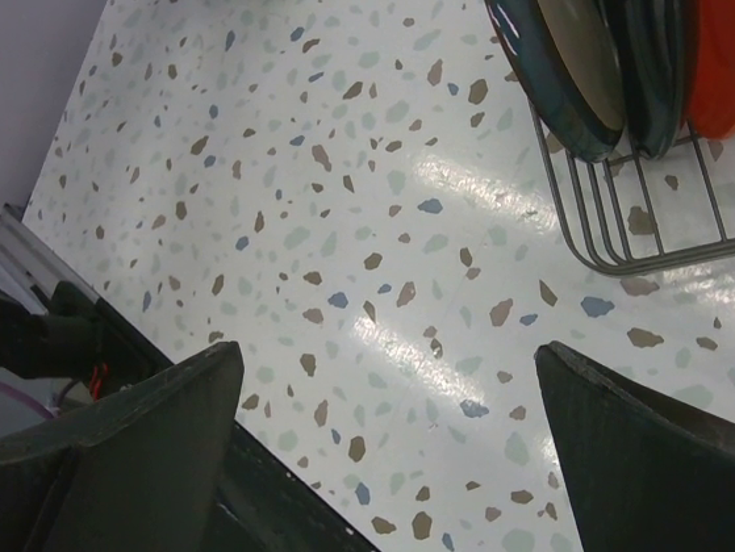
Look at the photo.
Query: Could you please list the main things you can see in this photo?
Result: I can see a speckled tabletop, a wire rack holding dark dishes and a red-orange item, and dark gripper fingers with some cabling.
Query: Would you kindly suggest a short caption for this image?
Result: Gripper above a speckled terrazzo-style surface
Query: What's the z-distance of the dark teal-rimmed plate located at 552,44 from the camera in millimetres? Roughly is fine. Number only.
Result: 215
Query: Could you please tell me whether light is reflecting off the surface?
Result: Yes, it is.
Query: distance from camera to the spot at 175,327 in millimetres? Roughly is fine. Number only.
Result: 505
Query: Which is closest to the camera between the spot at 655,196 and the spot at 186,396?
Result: spot at 186,396
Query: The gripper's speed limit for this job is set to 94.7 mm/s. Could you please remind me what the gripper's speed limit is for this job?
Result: The gripper's speed limit for this job is 94.7 mm/s.
